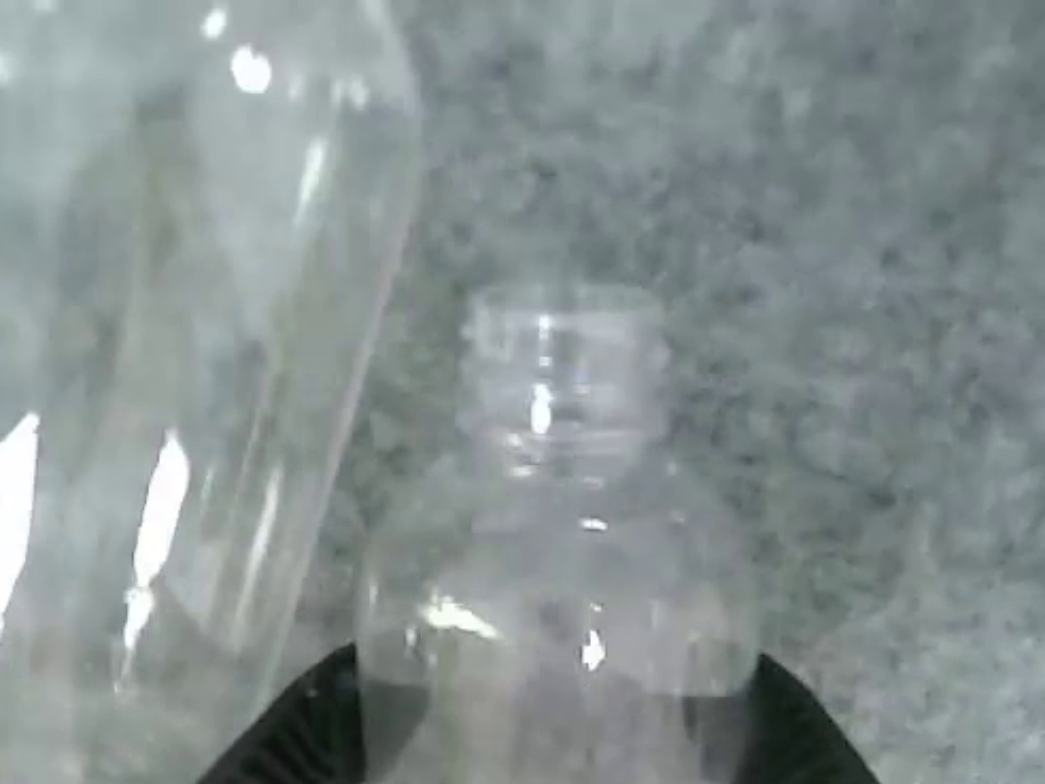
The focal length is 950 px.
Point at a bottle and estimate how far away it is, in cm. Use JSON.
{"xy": [557, 627], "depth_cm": 11.2}
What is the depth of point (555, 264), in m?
0.107
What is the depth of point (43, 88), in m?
0.100
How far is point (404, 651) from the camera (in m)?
0.115
